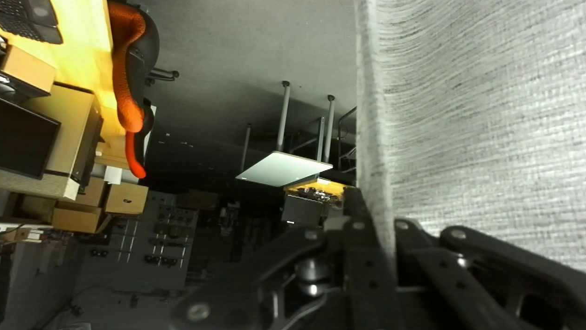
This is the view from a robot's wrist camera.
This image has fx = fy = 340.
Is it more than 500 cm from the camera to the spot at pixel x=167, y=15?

No.

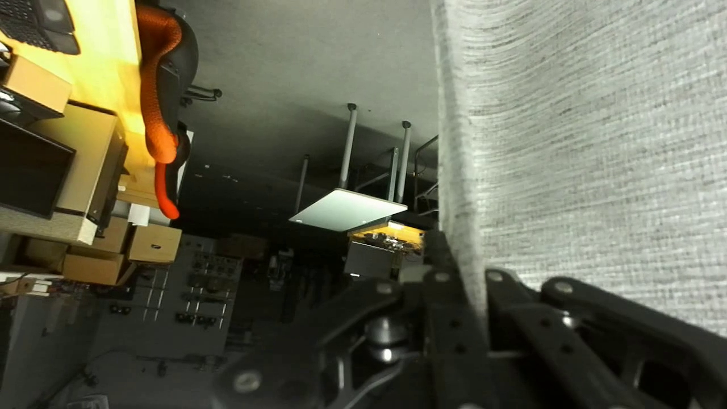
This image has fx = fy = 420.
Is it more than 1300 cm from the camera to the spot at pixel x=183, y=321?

No.

